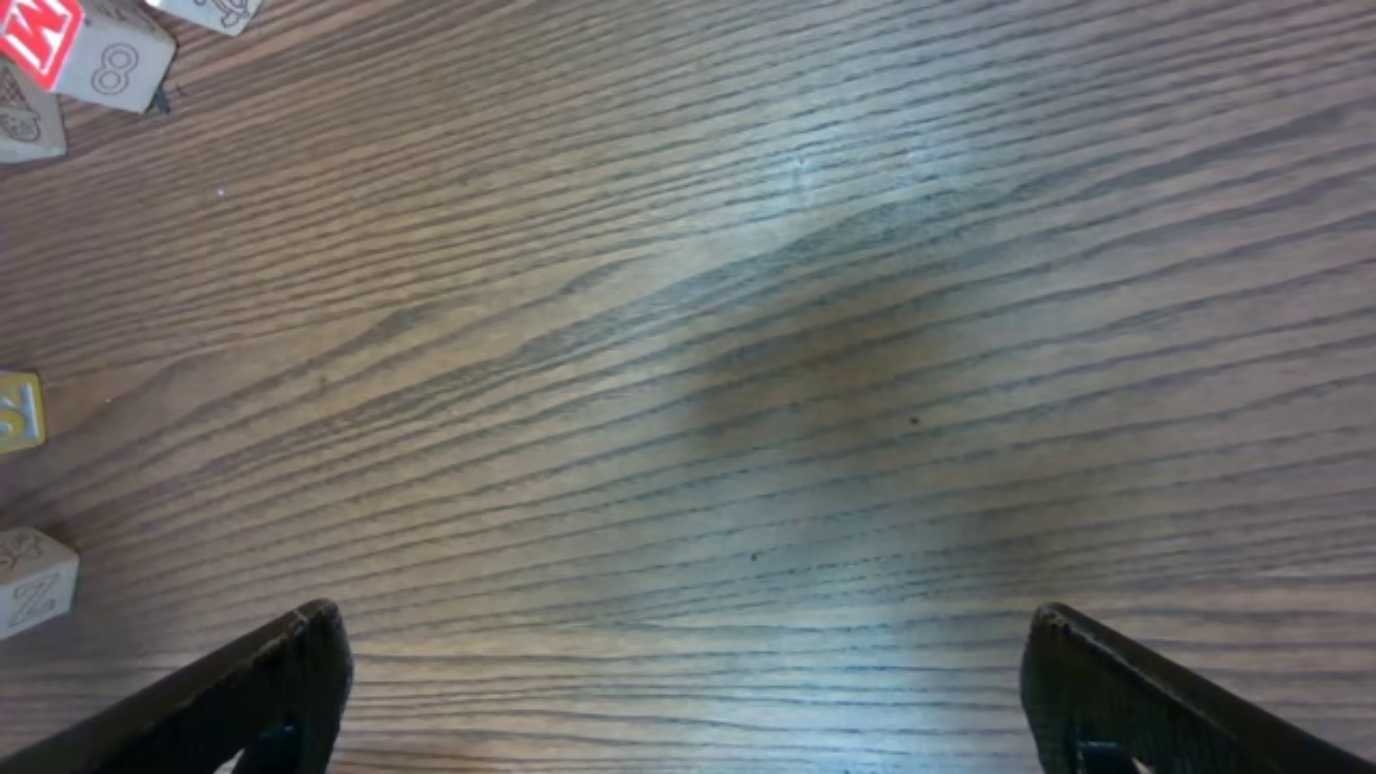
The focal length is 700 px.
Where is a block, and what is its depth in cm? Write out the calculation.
Location: (39, 562)
Edge pixels: (39, 532), (39, 622)
Size in the image = 622 - 532 = 90 px
Physical size ≈ 3.7 cm
Depth = focal length * physical size / size in the image = 700 * 3.7 / 90 = 28.8 cm
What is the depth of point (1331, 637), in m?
0.188
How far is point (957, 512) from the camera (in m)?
0.206
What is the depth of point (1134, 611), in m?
0.199
